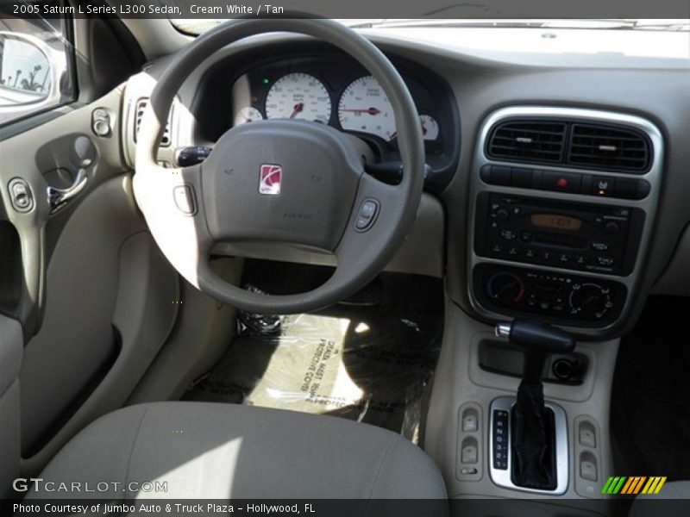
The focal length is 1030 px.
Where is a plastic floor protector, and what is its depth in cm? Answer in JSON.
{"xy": [333, 364], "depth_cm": 185.7}
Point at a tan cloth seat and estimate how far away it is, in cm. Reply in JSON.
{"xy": [239, 454], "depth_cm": 122.7}
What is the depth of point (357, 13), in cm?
153.1
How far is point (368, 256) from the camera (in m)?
1.21
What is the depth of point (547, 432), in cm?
148.0
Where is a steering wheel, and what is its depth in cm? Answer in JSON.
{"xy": [279, 181], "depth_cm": 125.5}
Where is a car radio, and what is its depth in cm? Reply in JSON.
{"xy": [557, 233], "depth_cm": 141.3}
